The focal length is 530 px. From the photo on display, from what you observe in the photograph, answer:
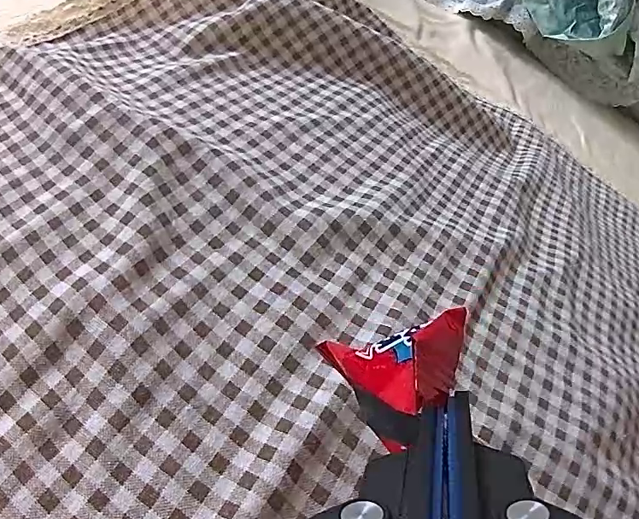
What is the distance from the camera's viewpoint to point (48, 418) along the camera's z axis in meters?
0.164

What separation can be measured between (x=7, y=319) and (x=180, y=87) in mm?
206

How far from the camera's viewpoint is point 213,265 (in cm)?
24.1

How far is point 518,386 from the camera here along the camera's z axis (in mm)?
248

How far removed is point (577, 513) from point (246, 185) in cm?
23.5

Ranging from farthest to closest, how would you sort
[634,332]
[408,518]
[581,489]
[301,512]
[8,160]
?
[634,332]
[8,160]
[581,489]
[301,512]
[408,518]

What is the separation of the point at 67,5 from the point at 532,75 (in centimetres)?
72.6

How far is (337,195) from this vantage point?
1.009 ft

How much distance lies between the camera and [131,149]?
0.262 m

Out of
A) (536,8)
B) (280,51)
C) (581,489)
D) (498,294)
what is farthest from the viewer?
(536,8)

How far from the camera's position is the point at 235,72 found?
0.373 m

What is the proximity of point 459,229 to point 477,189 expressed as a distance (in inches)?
3.02

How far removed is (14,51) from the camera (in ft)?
0.943

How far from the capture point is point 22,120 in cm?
26.0

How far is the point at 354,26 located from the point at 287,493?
37.6 cm

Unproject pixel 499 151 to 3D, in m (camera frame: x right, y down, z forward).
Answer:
(0.171, -0.107, 0.482)

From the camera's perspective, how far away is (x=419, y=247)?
29.5 centimetres

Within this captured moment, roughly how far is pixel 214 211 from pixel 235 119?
0.093m

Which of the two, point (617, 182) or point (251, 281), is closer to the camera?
point (251, 281)

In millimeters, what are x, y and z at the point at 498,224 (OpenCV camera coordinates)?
(126, -25, 357)

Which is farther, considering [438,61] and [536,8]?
[536,8]

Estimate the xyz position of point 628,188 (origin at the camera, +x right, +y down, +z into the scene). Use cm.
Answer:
(39.5, -9.8, 59.5)
